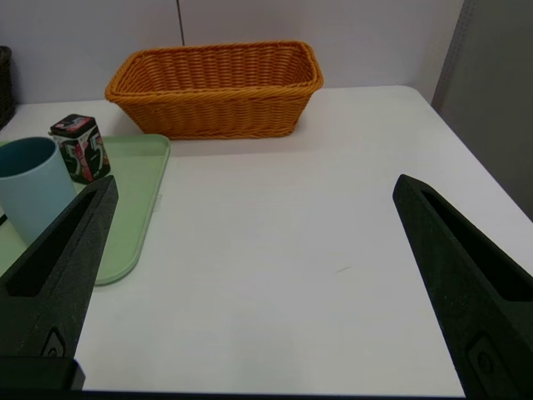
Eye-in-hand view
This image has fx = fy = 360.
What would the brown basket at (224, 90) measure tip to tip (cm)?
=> 27.5 centimeters
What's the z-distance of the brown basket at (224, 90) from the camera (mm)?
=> 457 millimeters
